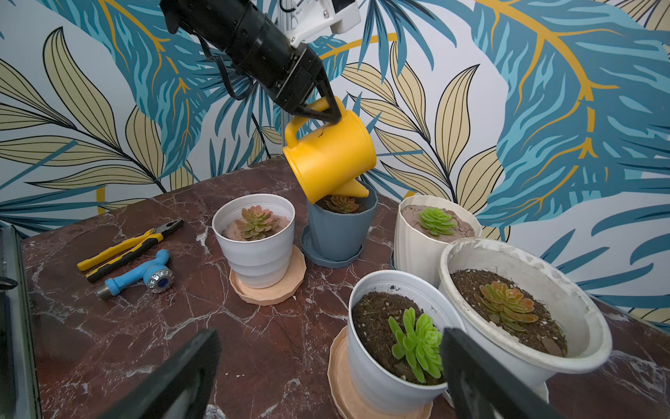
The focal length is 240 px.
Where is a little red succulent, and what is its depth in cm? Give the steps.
Position in the image: (340, 203)
Edges: (325, 203), (358, 205)
Apparent size = sqrt((358 - 325)^2 + (205 - 203)^2) = 33 px
True size ≈ 6.0 cm
Depth = focal length * true size / apparent size = 240 * 6.0 / 33 = 43.6 cm
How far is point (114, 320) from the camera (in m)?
0.366
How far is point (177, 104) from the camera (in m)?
0.609
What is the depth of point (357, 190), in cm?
40.7
